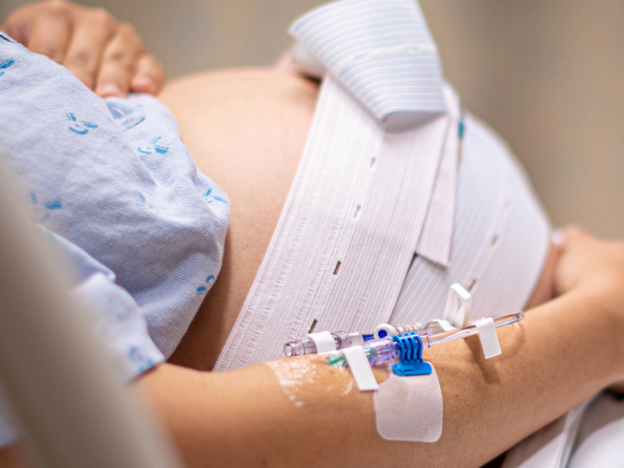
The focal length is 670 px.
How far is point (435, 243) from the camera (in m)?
0.403
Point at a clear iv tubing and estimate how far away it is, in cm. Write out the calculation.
Pixel: (388, 346)
Edges: (285, 354), (522, 317)
Apparent size = √((522 - 285)² + (354 - 317)²) = 240 px
Physical size ≈ 11.7 cm
Distance from the camera = focal length · physical size / apparent size = 670 · 11.7 / 240 = 32.7 cm
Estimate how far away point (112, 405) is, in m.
0.197
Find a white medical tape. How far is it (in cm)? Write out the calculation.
Pixel: (410, 408)
Edges: (375, 412), (442, 404)
Apparent size = √((442 - 375)² + (412 - 404)²) = 67 px
Physical size ≈ 3.1 cm
Distance from the camera = focal length · physical size / apparent size = 670 · 3.1 / 67 = 31.0 cm
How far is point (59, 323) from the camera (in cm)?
19.5
